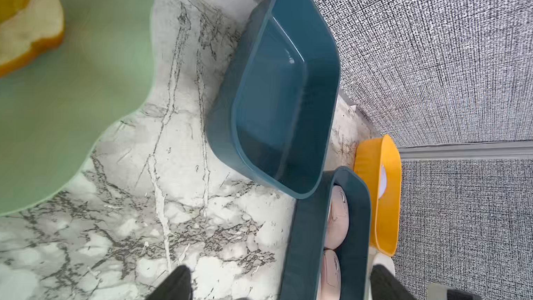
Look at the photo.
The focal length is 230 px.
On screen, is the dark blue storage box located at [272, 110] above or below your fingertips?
The dark blue storage box located at [272, 110] appears above the fingertips in the photo.
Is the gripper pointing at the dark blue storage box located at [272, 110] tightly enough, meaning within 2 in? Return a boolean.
true
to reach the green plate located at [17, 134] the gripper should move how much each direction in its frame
Estimate: 5.9 in to the left, 1.2 in up and 2.4 in forward.
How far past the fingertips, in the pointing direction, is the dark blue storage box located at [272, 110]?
Approx. 10.2 in.
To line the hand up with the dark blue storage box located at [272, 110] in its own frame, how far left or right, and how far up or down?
To center the dark blue storage box located at [272, 110] on the tool axis, the gripper moves 0.2 in to the left and 1.0 in down.
